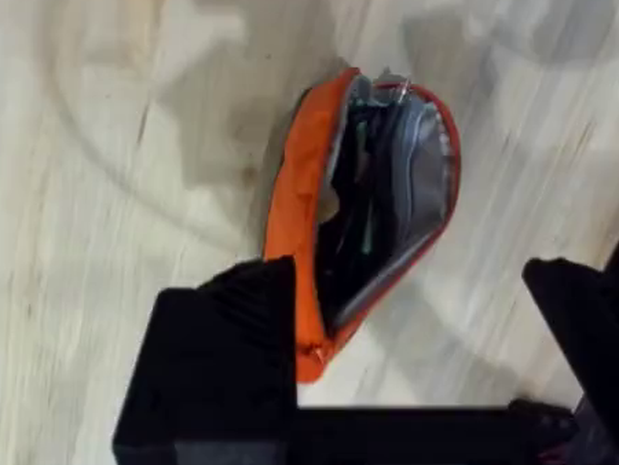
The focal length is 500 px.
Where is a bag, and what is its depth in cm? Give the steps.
Position in the image: (366, 186)
Edges: (270, 210), (425, 250)
Span in the image = sqrt((425 - 270)^2 + (250 - 210)^2) = 160 px
True span: about 10.6 cm
Distance = focal length * true span / span in the image = 500 * 10.6 / 160 = 33.1 cm
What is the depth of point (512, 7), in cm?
36.6
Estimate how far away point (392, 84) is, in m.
0.356
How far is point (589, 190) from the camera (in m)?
0.419
